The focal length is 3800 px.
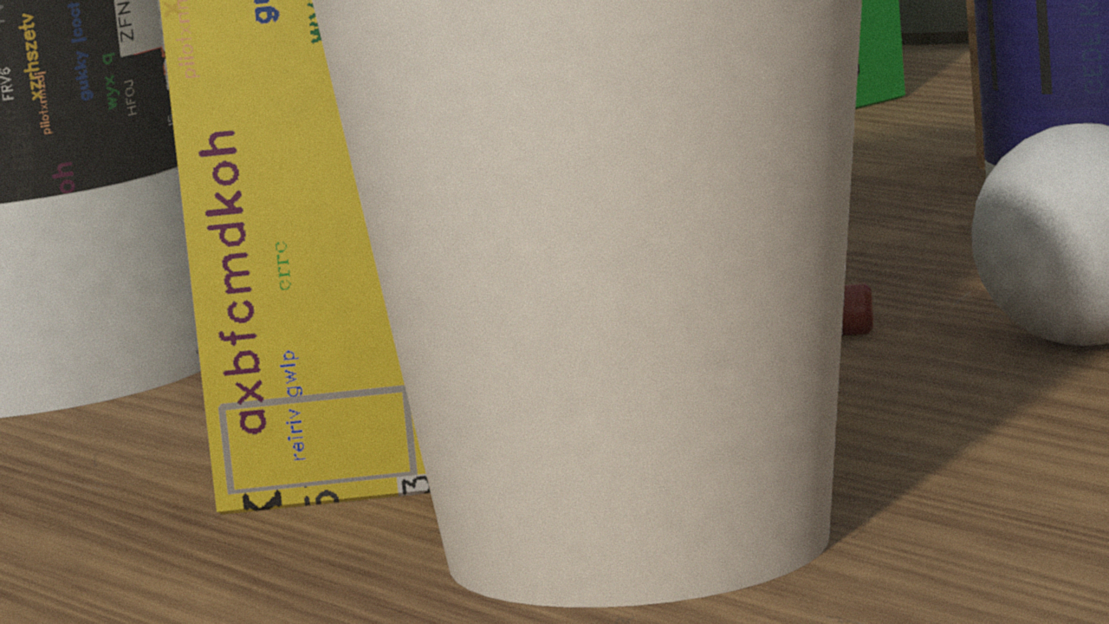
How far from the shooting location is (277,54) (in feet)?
1.992

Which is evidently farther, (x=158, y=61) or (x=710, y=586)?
(x=158, y=61)

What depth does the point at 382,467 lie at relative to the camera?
62.2 cm

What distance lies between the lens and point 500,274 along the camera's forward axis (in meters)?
0.537

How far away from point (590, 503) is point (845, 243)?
0.055 m

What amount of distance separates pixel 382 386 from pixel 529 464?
7.7 centimetres

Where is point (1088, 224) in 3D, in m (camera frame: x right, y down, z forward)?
(0.093, -0.015, 0.663)

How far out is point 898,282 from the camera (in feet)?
2.471

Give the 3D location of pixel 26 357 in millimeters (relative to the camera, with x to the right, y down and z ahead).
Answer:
(-98, 8, 705)

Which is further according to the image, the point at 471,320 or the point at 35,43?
the point at 35,43

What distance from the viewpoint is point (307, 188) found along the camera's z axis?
2.007 feet

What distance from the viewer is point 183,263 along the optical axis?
0.725m

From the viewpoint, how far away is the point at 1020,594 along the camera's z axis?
0.539 meters

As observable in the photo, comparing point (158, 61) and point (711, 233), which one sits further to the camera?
point (158, 61)

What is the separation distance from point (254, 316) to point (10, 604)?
66 millimetres

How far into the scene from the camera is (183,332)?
0.725 metres

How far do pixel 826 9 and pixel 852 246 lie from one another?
25.5 cm

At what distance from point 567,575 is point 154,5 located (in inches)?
8.04

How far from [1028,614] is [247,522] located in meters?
0.145

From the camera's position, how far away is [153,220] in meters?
0.717

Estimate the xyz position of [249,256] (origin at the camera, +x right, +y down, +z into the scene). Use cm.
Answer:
(-4.9, -0.9, 61.3)
